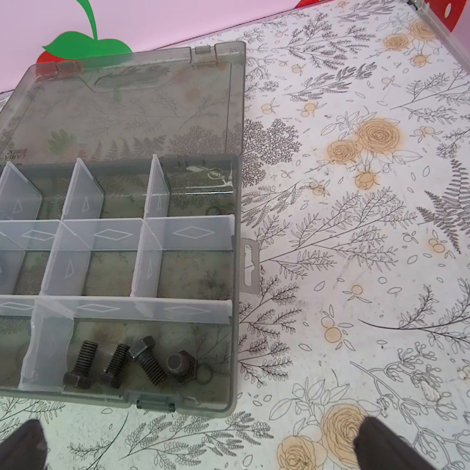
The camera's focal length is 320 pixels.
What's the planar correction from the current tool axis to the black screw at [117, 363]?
left by 6.6cm / down by 10.0cm
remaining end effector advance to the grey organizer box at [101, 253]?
about 22.5cm
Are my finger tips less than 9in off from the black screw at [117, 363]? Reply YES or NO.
YES
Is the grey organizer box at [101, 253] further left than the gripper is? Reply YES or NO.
YES
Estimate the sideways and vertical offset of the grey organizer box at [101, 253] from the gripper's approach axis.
left by 9.7cm / down by 5.3cm
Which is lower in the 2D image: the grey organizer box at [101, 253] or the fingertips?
the fingertips
